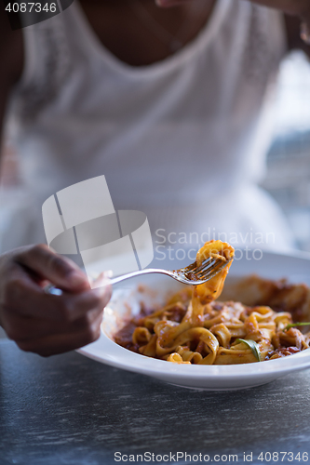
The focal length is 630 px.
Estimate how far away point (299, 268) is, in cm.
86.0
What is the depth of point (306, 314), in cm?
81.6
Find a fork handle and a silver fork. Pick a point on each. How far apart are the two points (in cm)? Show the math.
Fork handle: pixel (114, 280), depth ≈ 59.7 cm
Silver fork: pixel (178, 275), depth ≈ 67.2 cm
Gap across the image ≈ 6.4 cm
Depth gap = 67.2 - 59.7 = 7.5 cm
Straight-line distance = √(gap across the image² + depth gap²) = √(6.4² + 7.5²) = 9.9 cm
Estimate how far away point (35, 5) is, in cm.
65.7
